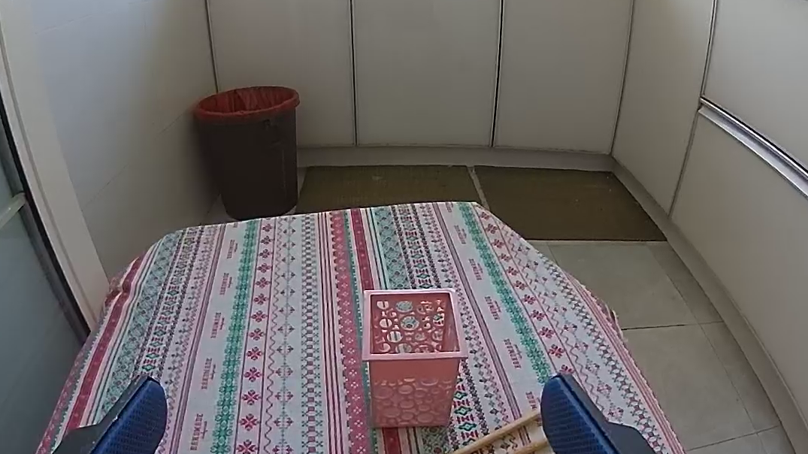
Is the pink lattice holder @ (413, 329) too wide for gripper fingers that max out at 5 inches? Format: JSON
=> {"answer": false}
Image-space vertical direction of the wooden chopstick @ (521, 424) relative to the pink lattice holder @ (413, 329): up or down? Format: JSON
=> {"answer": "down"}
